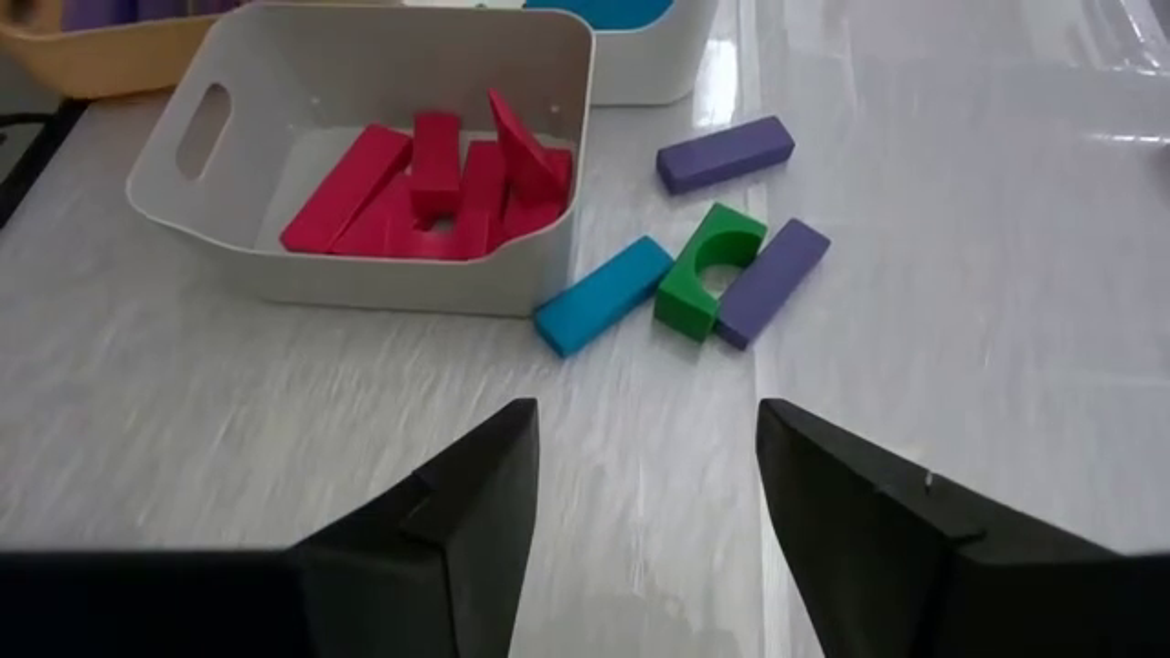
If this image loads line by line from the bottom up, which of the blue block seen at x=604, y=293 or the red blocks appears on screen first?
the blue block
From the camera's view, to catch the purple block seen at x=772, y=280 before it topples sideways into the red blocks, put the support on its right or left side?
left
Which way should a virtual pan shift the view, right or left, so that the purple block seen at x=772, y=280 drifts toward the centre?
right
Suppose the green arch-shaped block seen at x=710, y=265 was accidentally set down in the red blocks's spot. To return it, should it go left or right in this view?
right
